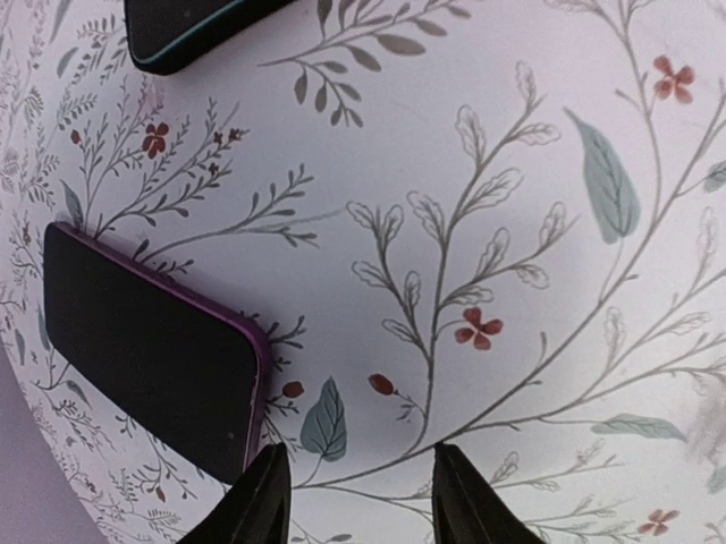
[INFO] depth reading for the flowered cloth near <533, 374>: 95 millimetres
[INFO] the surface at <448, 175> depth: 95 millimetres
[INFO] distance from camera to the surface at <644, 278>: 81 millimetres
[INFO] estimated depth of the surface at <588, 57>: 77 millimetres
